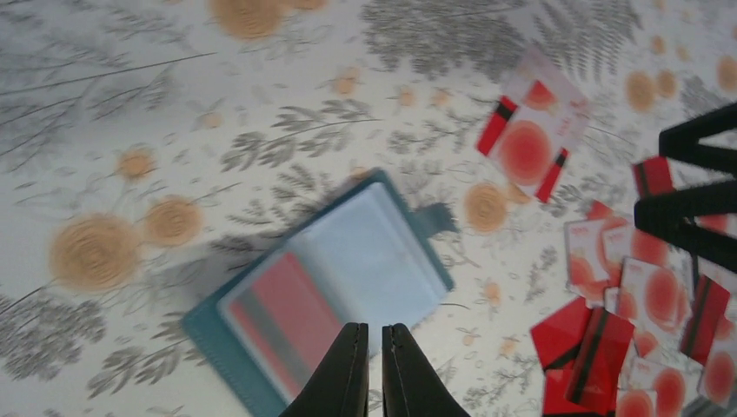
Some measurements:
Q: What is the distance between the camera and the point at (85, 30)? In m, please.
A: 0.205m or so.
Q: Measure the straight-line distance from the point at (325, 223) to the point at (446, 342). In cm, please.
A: Around 13.2cm.
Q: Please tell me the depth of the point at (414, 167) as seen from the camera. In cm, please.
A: 27.4cm from the camera.
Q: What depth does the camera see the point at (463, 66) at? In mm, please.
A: It's 291mm away.
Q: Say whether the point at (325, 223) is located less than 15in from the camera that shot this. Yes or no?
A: yes
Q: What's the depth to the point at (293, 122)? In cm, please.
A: 24.4cm.
